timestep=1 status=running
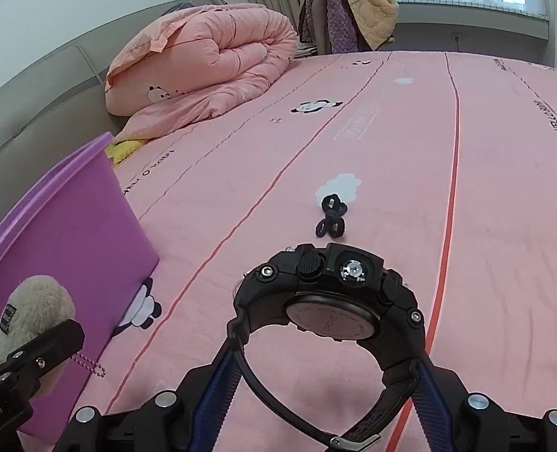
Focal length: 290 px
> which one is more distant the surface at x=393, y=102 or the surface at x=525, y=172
The surface at x=393, y=102.
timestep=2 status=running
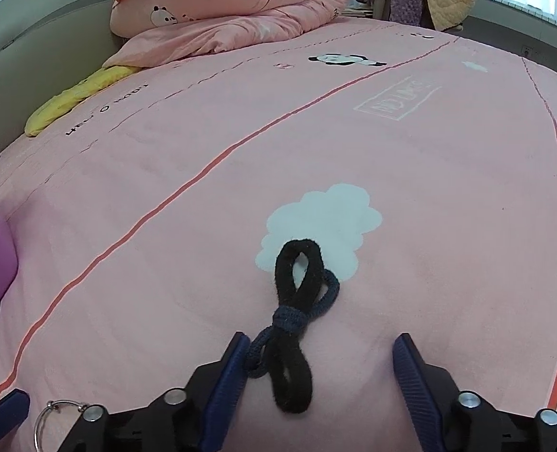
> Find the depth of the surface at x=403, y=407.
3.2 in.
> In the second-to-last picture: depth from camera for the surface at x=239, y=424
7.2 in.
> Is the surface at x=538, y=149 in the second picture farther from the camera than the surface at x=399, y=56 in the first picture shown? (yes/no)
No.
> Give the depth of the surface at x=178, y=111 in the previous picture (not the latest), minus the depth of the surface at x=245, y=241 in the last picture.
30.7 in.
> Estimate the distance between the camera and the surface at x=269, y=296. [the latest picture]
4.9 in.
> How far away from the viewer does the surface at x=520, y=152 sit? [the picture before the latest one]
12.8 in.
